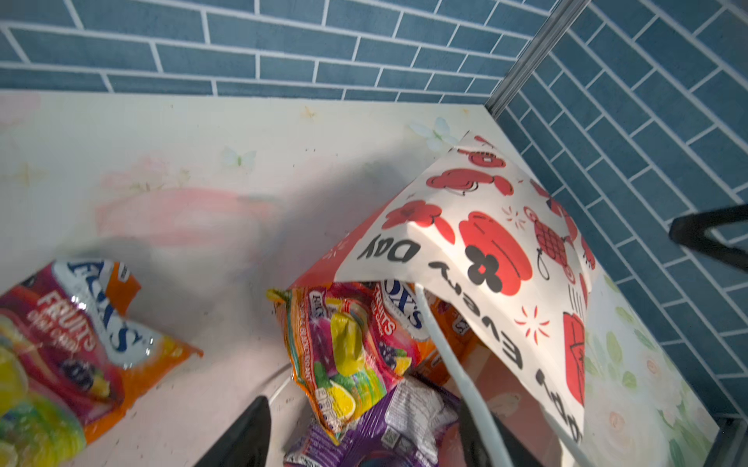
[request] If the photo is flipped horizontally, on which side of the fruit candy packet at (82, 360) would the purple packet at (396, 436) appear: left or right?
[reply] left
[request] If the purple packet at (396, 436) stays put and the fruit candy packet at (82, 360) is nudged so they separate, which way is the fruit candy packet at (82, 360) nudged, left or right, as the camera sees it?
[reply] left
